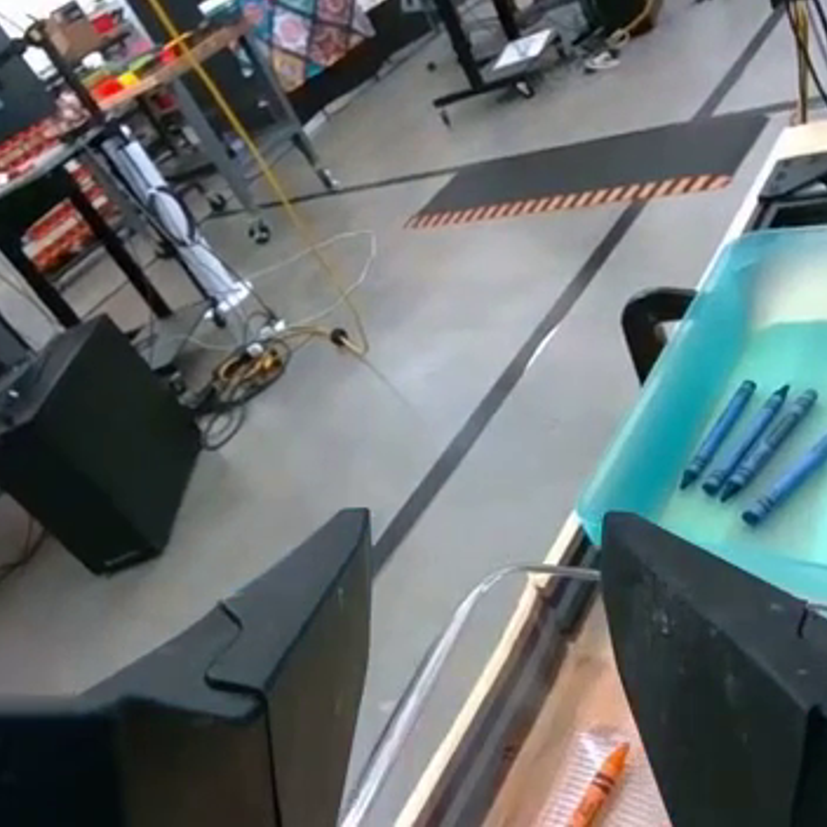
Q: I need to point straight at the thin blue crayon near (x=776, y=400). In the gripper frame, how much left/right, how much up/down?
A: It's 7.8 inches right and 3.6 inches down in the gripper's frame.
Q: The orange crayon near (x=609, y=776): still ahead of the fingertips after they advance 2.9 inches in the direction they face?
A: yes
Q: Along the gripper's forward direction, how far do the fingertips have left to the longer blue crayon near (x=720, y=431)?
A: 12.8 inches.
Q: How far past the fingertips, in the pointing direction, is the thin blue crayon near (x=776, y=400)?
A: 12.9 inches forward.
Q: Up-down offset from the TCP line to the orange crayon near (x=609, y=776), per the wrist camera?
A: Should be 8.1 inches down.
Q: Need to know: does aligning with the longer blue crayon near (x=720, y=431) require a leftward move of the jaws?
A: no
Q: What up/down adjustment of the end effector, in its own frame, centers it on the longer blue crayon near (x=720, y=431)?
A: The gripper should go 4.3 inches down.
